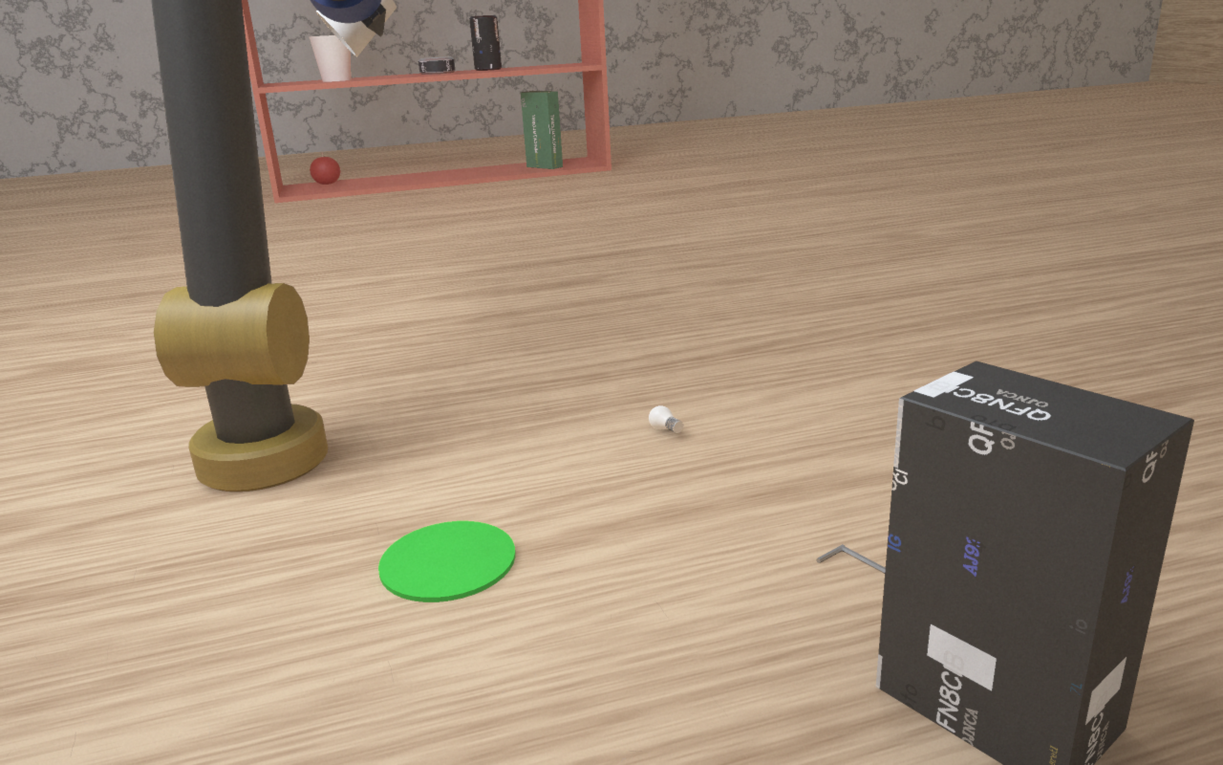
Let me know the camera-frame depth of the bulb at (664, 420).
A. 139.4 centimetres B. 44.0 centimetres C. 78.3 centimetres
C. 78.3 centimetres
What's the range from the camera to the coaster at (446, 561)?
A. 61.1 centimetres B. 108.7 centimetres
A. 61.1 centimetres
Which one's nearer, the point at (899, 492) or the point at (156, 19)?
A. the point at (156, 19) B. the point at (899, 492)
B. the point at (899, 492)
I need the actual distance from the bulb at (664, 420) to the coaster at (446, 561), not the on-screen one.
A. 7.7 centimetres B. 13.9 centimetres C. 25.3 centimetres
C. 25.3 centimetres
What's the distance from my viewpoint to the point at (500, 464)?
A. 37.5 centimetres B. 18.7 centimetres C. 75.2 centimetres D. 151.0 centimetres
C. 75.2 centimetres
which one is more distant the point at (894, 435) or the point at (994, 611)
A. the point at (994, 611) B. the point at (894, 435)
B. the point at (894, 435)
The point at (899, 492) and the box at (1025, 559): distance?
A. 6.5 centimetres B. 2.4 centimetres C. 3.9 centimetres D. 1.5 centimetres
A. 6.5 centimetres
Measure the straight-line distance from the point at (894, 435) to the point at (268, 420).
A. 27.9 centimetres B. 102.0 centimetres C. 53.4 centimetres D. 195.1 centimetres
C. 53.4 centimetres
